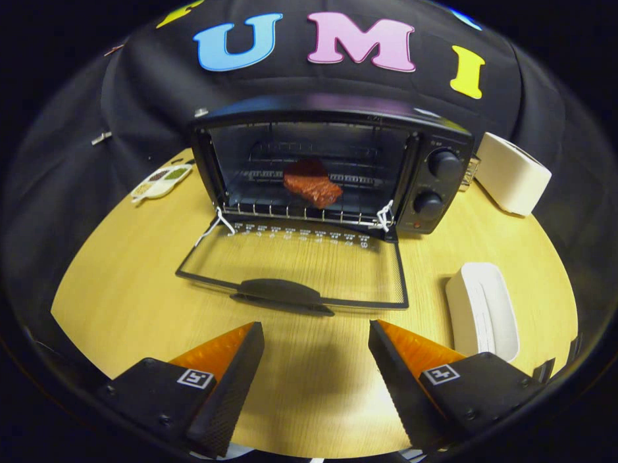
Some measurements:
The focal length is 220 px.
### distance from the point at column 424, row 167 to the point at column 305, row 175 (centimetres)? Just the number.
14.1

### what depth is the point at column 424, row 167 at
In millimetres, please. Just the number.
197

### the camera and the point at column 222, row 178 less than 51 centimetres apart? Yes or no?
yes

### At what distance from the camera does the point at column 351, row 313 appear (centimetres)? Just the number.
21.0

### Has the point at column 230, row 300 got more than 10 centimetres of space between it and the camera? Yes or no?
yes

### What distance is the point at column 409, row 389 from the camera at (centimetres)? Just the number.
5.9

